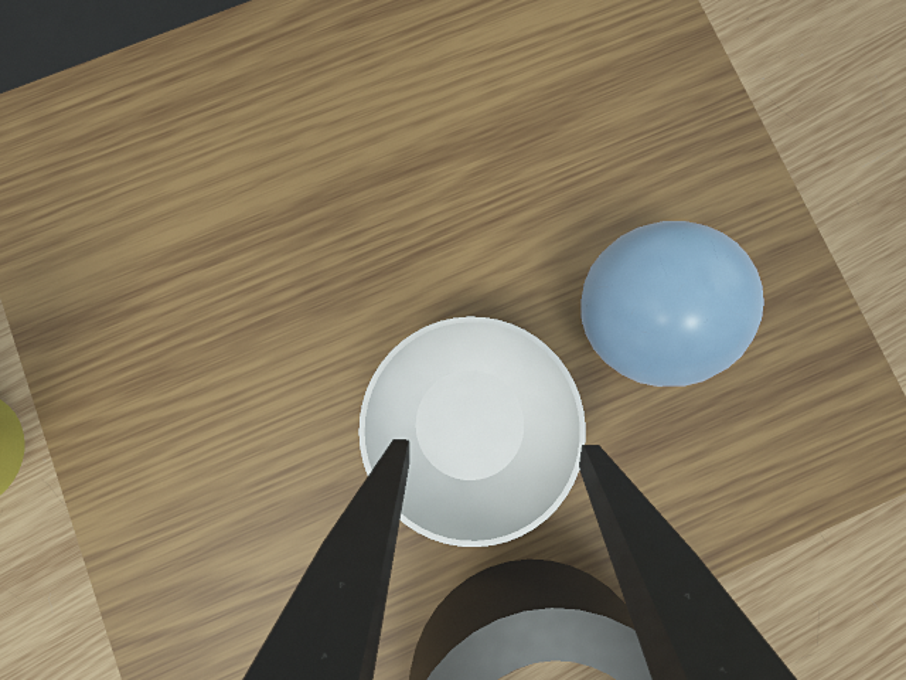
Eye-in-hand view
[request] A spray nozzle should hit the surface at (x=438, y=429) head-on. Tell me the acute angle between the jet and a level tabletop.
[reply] about 90 degrees
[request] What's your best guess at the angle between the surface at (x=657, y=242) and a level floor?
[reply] about 43 degrees
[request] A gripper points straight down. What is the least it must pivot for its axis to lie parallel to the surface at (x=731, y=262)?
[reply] about 66 degrees
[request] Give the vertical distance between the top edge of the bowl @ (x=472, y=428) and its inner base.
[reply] about 1.0 in
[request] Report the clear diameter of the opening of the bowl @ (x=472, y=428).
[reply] about 3.4 in
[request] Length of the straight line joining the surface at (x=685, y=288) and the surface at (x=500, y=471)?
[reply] about 4.3 in
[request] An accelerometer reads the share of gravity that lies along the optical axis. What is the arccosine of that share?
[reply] about 6 degrees
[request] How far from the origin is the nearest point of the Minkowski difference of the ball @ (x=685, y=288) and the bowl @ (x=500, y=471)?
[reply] about 0.6 in
